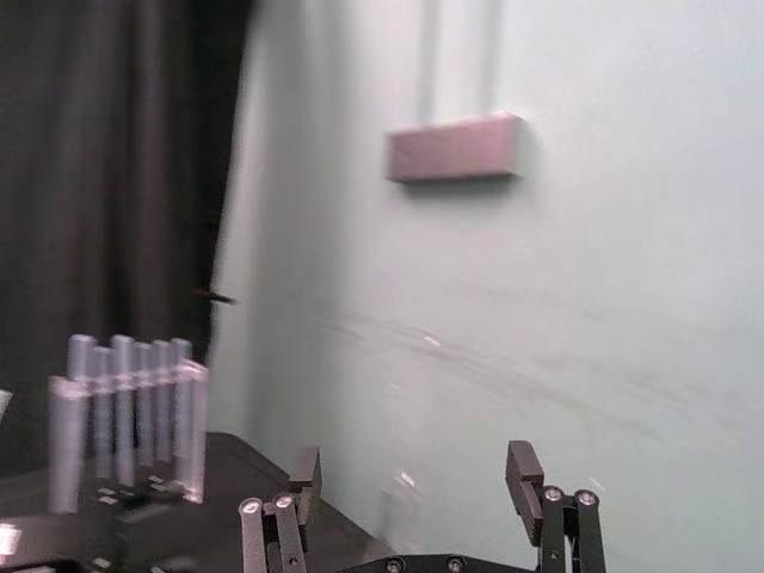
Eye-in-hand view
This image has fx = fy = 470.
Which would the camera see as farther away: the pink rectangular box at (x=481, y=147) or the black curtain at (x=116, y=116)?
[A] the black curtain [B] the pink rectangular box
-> [A] the black curtain
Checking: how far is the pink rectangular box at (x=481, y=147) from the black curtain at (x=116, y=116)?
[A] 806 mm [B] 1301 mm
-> [A] 806 mm
